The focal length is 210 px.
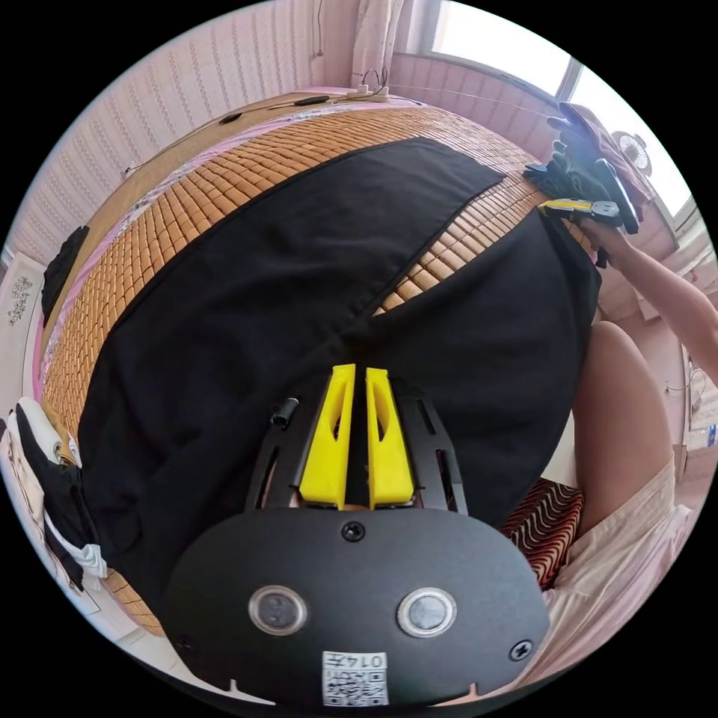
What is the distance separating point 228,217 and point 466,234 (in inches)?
13.69

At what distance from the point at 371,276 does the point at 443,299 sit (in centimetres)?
7.8

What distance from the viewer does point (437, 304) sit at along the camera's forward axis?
0.637ft

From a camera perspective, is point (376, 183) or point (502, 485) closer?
point (502, 485)

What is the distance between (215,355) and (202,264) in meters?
0.141

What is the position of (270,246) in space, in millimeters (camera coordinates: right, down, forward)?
(-109, -145, 216)

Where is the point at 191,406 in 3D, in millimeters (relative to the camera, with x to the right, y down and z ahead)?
(-167, 39, 166)

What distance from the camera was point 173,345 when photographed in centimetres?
18.4

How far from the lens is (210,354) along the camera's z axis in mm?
182

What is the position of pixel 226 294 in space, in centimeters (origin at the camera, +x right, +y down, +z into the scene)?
(-14.9, -8.0, 19.8)

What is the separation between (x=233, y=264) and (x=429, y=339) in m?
0.240

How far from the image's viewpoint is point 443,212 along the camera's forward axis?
0.778ft

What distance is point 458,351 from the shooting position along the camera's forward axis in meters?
0.188

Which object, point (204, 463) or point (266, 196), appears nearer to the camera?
point (204, 463)

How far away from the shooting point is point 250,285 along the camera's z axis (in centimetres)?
20.0

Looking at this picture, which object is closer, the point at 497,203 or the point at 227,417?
the point at 227,417

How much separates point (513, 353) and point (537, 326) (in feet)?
0.207

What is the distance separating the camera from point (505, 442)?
6.80 inches

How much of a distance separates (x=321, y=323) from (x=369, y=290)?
59mm

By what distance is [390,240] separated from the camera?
218 millimetres

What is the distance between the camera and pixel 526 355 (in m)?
0.192
